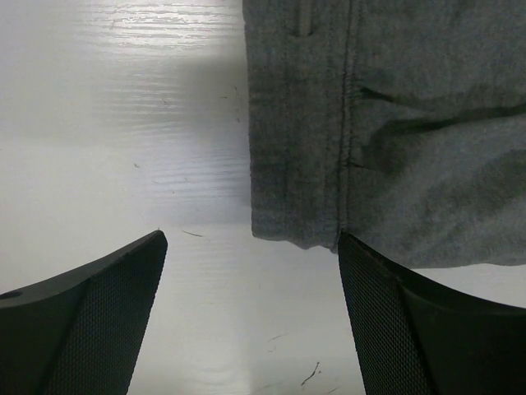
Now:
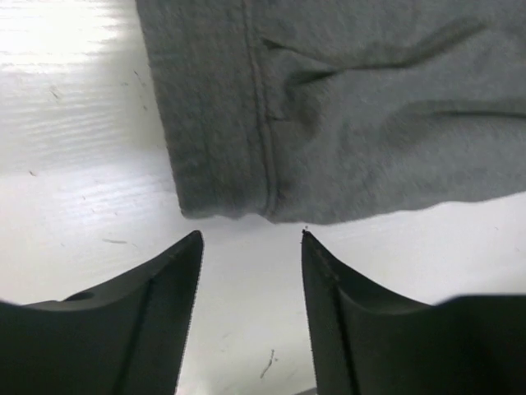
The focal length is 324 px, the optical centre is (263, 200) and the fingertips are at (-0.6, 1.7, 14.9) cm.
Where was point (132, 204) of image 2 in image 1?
[213, 204]
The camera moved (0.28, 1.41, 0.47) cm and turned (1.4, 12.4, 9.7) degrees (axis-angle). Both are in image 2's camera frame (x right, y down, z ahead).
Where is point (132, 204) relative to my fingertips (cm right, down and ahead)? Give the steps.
In image 1: (213, 204)
Lens distortion: small
Corrected for the turn = (213, 204) rotated by (-1.4, -12.4, -9.7) degrees = (140, 227)
Shift in y = 227 - 204 = 23 px
Pixels from centre = 227 - 200 = 27 px
Depth = (focal length * move down - pixels from centre * move ahead) / shift = (324 * 1.41 - 27 * 0.47) / 23 = (456.84 - 12.69) / 23 = 444.15 / 23 = 19.3 cm
Right of the camera = (x - centre x) * depth / focal length = (132 - 263) * 19.3 / 324 = -7.8 cm
Down from the camera = (y - centre y) * depth / focal length = (204 - 200) * 19.3 / 324 = 0.2 cm
Offset = (right, down, depth) - fingertips = (-7.8, 0.2, 19.3) - (-0.6, 1.7, 14.9) = (-7.2, -1.5, 4.4) cm
If I closed now, would that point be between the fingertips? no
